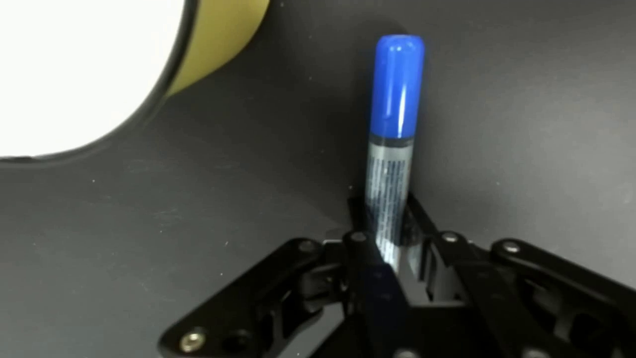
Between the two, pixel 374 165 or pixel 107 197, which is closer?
pixel 374 165

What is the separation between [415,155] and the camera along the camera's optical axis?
0.16 meters

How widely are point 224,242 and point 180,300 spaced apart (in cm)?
5.5

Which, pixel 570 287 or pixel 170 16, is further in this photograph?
pixel 570 287

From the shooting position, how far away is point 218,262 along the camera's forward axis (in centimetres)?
20.1

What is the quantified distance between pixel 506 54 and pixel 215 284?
0.18m

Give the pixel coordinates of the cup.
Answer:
(218, 45)

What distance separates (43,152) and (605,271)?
8.95 inches

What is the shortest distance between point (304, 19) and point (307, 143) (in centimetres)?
5.1

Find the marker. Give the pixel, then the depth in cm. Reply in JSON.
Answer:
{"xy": [398, 94], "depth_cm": 13.3}

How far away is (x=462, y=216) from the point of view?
17.2 centimetres

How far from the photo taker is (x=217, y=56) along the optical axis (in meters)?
0.11

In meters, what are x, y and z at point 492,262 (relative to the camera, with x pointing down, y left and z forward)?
(0.027, -0.057, 0.120)

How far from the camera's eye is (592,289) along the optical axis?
9.9 cm

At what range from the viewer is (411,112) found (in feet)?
0.45

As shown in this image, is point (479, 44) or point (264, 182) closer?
point (479, 44)

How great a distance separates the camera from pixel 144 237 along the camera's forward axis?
198mm

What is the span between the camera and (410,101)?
135 millimetres

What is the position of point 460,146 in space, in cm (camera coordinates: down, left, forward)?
(-1.4, -6.0, 15.7)
